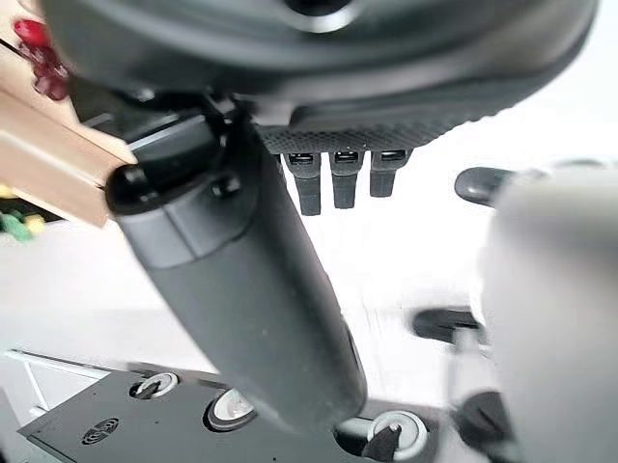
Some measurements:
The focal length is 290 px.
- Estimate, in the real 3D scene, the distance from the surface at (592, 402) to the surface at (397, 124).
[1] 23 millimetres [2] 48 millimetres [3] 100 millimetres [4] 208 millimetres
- [4]
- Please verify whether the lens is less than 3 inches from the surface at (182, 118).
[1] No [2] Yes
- [2]
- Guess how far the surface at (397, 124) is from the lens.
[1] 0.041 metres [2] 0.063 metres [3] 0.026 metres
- [2]
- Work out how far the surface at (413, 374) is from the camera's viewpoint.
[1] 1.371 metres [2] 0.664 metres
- [2]
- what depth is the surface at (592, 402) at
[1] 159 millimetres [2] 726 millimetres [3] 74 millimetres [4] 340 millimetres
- [1]
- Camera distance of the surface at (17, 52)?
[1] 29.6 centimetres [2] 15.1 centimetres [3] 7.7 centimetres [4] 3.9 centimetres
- [1]
